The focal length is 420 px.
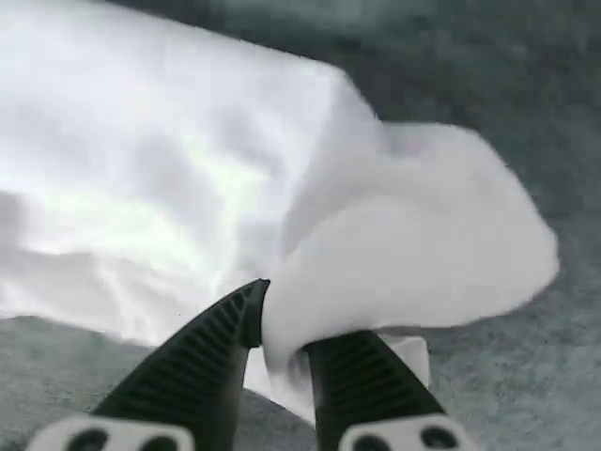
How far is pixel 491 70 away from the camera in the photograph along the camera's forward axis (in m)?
0.122

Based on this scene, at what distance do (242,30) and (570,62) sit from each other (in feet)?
0.306

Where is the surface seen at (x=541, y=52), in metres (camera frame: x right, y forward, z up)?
(0.064, 0.119, 0.048)

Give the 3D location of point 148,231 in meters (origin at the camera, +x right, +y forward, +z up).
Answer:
(-0.058, 0.153, -0.002)

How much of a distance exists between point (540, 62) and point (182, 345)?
0.122 metres

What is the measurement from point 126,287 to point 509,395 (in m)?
0.183

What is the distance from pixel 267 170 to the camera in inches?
5.41

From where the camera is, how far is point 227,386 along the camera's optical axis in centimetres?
9.1

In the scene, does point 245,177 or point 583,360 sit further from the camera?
point 583,360

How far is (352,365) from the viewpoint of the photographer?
0.316 ft

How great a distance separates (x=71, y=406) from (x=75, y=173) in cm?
16.8

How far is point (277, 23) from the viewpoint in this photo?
12.0 centimetres

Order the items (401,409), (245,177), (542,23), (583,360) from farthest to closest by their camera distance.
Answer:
(583,360)
(245,177)
(542,23)
(401,409)

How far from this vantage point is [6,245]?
0.518 feet

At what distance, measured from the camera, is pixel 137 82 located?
0.420ft

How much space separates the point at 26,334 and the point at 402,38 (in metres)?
0.217

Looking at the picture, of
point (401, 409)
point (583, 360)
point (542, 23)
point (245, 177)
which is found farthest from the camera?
point (583, 360)

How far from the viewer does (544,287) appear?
163mm

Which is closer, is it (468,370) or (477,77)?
(477,77)

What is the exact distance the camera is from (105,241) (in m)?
0.157

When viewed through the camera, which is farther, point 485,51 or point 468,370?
point 468,370

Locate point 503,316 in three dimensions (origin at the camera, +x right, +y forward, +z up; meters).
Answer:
(0.080, 0.177, -0.038)

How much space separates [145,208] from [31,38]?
6.1cm
